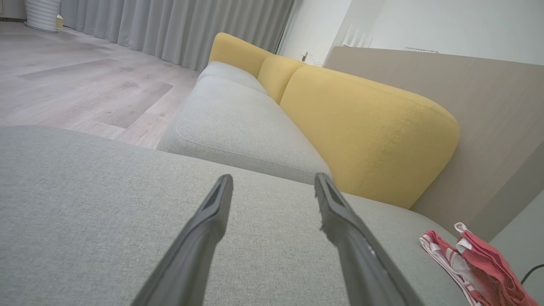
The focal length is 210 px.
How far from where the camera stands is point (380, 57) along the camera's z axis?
1.18 metres

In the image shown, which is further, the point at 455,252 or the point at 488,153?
the point at 488,153

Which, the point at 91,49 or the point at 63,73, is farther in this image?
the point at 91,49

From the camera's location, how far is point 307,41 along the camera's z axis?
7.384 feet

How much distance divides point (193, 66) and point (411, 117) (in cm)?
347.6

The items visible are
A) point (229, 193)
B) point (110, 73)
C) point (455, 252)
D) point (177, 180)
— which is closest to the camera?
point (229, 193)

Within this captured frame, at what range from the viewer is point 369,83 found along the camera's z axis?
32.96 inches

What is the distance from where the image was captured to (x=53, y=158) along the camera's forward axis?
10.60 inches

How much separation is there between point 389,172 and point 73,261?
2.418 ft

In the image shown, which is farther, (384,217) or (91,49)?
(91,49)

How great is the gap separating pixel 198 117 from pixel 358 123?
0.55 metres

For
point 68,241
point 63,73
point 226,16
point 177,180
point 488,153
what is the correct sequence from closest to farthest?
point 68,241 → point 177,180 → point 488,153 → point 63,73 → point 226,16

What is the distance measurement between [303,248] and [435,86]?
0.94 m

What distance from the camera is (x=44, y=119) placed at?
34.86 inches

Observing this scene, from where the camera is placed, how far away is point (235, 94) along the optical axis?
3.499ft

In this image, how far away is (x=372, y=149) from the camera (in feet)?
2.17

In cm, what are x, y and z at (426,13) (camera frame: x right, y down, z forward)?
(98.3, -94.8, 125.9)

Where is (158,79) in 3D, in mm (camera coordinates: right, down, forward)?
(-1183, -868, 2137)

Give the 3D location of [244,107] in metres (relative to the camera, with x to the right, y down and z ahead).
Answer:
(-0.120, -0.239, 0.902)

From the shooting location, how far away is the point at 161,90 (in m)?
1.86

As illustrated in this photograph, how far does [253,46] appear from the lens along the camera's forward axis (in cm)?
262.2

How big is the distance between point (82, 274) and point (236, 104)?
2.660 feet

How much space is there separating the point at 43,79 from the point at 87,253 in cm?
171.2
